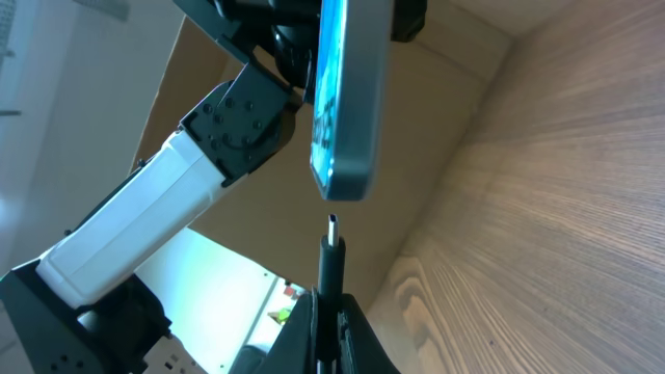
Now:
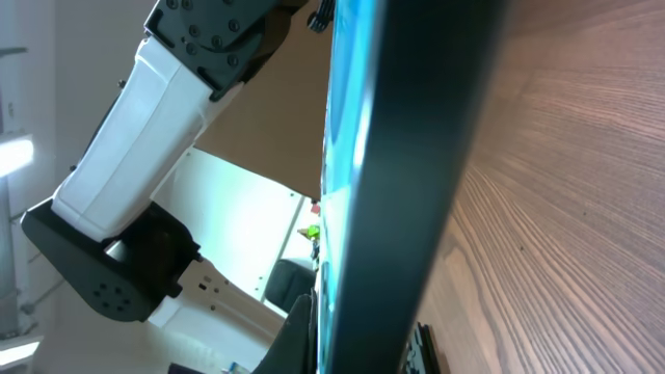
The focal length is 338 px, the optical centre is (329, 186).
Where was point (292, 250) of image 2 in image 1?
[259, 336]
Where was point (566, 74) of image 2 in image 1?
[521, 179]
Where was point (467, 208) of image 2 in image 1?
[439, 298]
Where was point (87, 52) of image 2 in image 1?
[79, 121]
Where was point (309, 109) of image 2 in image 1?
[290, 192]
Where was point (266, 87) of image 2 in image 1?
hidden
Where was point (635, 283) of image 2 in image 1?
out of view
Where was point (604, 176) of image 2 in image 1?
[559, 274]
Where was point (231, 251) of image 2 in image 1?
[192, 334]
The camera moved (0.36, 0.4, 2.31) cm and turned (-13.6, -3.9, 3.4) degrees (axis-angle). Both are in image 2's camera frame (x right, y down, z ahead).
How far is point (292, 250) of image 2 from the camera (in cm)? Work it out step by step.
In image 1: (259, 336)
Lens distortion: small
Without the rotation = (259, 336) rotated by (13.6, 3.9, -3.4) degrees = (293, 249)
Shift in x = 293 − 292 = 1 px, too small to triangulate
Depth by eye ≈ 280.8 cm
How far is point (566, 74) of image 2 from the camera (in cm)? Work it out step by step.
In image 1: (521, 179)
Lens distortion: small
Without the rotation = (521, 179) rotated by (13.6, 3.9, -3.4) degrees = (558, 81)
Shift in x = 558 − 566 = -8 px, too small to triangulate
Depth by eye ≈ 42.4 cm
